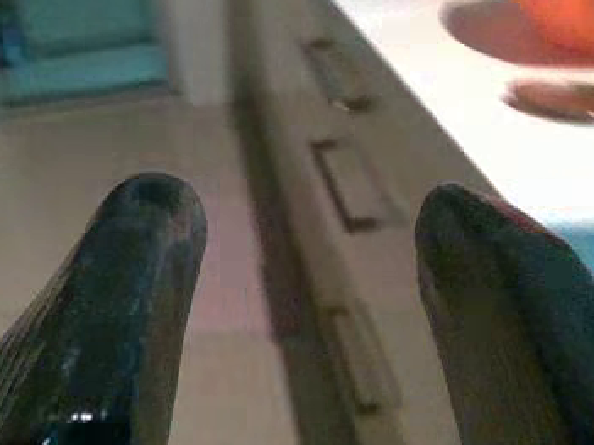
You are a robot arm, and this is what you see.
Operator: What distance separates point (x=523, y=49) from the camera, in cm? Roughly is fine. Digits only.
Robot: 45
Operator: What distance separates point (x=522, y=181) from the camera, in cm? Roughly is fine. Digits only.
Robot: 32
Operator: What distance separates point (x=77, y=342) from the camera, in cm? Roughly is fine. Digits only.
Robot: 6
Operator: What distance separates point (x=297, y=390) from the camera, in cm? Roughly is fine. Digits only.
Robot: 108
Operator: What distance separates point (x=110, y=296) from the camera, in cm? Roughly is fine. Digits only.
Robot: 7
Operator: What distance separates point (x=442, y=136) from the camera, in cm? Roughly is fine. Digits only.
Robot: 37
